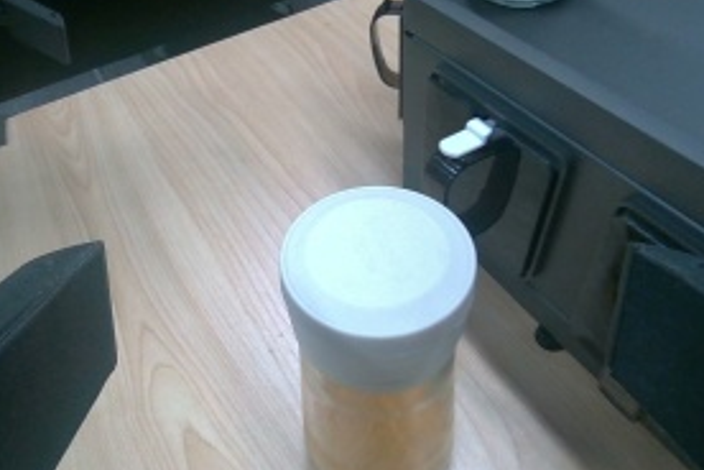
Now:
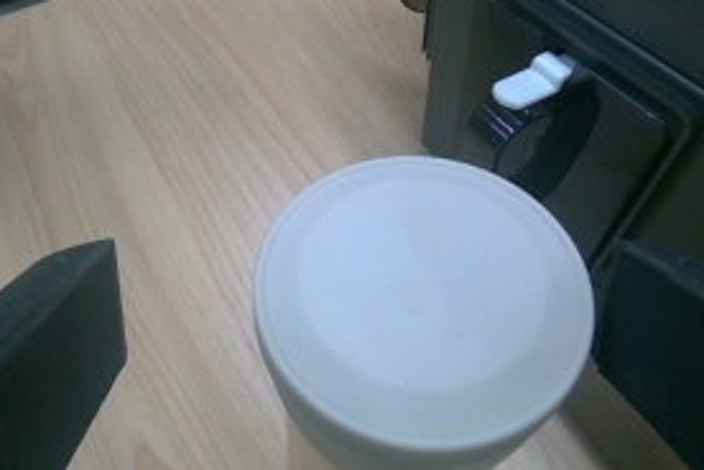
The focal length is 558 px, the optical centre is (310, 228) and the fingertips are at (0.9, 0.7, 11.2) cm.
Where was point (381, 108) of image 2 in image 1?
[370, 163]
